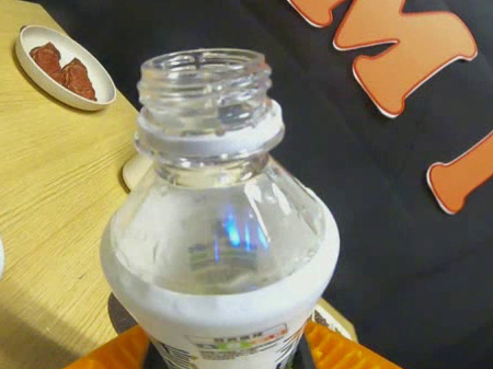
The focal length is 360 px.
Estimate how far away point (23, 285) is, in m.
0.252
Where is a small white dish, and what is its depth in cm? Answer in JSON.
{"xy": [34, 35], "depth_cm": 51.5}
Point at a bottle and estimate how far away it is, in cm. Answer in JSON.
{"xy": [219, 240], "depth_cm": 7.8}
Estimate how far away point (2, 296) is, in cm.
22.8
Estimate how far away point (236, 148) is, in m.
0.073
